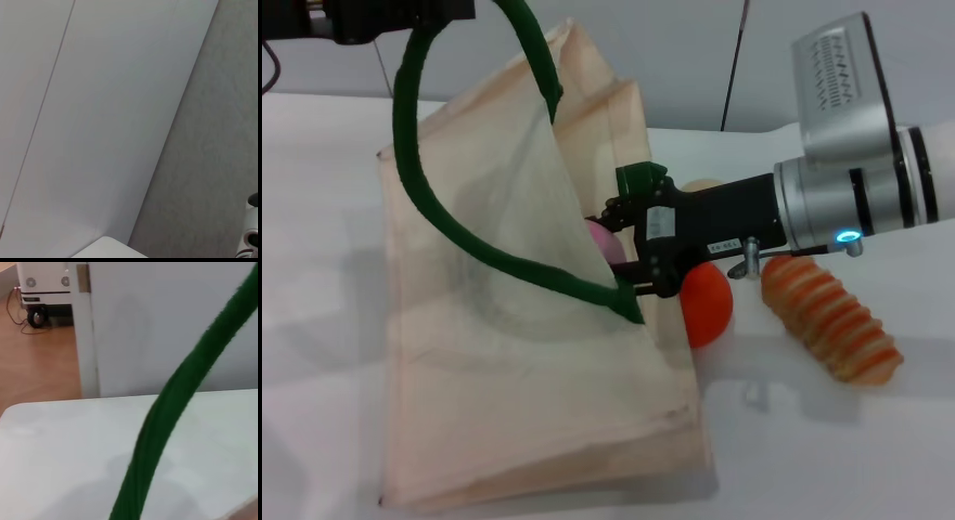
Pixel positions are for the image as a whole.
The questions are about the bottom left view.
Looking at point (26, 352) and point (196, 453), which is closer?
point (196, 453)

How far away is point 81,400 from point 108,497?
0.260m

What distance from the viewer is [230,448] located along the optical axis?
534 mm

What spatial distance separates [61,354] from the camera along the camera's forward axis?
8.991 feet

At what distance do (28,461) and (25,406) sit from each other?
165mm

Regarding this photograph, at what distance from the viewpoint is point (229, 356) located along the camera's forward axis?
704 millimetres

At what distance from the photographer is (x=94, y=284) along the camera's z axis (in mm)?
652

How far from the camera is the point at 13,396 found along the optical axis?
2.225m

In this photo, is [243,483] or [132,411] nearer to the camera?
[243,483]

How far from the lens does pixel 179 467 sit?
50.6 cm

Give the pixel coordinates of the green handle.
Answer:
(167, 422)

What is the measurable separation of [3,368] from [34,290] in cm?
65.8

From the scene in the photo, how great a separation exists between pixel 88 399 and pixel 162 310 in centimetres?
19.5

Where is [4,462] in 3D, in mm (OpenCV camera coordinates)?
(-150, 86, 543)

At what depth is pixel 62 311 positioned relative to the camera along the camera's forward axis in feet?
10.284

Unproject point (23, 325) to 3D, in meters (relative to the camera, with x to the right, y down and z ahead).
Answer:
(-0.772, -0.479, 3.350)

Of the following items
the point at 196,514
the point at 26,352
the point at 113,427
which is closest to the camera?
the point at 196,514

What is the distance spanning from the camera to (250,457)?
20.23 inches
